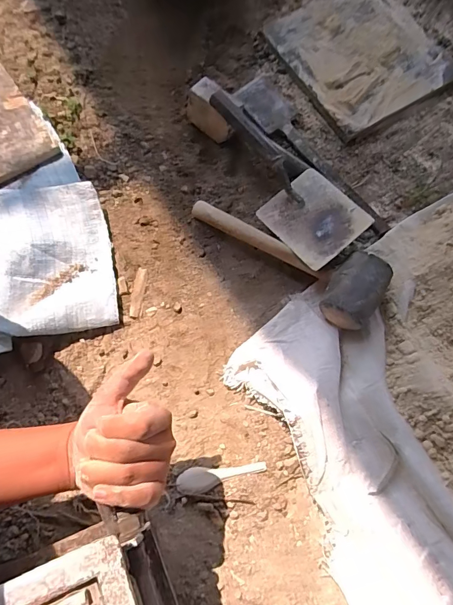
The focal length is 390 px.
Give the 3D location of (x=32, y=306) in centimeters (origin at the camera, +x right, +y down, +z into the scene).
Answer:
(-25.2, 0.6, 51.0)

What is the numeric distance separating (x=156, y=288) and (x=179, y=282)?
35 millimetres

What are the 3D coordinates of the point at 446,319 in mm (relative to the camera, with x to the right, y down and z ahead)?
(310, 25, 557)

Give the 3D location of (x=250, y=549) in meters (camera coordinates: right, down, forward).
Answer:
(0.029, 0.304, 0.478)

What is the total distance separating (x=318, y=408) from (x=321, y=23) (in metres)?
0.638

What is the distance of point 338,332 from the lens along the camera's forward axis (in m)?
0.549

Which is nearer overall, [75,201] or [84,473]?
[84,473]

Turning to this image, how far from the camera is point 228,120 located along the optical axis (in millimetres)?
568

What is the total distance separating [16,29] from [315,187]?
0.567m

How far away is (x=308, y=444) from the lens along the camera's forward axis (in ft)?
1.515

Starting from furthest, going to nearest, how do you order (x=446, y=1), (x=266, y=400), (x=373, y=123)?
(x=446, y=1)
(x=373, y=123)
(x=266, y=400)

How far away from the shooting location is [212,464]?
0.500 m

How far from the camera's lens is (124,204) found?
0.602m

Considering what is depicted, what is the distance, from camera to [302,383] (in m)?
0.484

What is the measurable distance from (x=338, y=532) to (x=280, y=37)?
2.462ft

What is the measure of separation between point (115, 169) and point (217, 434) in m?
0.426

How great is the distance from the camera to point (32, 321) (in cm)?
50.0

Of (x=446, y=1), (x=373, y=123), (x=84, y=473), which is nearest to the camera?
(x=84, y=473)

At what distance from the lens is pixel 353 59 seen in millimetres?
662

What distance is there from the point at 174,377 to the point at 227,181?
30.7 cm

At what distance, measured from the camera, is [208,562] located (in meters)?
0.474

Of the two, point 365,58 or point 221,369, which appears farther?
point 365,58
